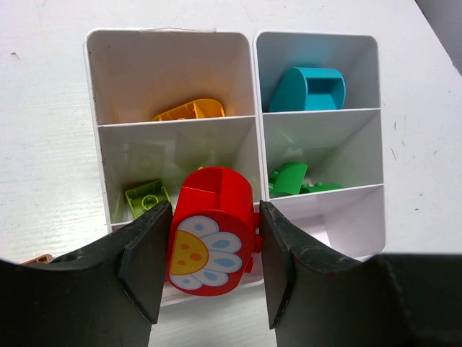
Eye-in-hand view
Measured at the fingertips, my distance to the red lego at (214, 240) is 2.8 centimeters.
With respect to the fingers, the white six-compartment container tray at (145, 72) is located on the left.
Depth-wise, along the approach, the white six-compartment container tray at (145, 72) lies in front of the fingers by 8.8 centimeters.
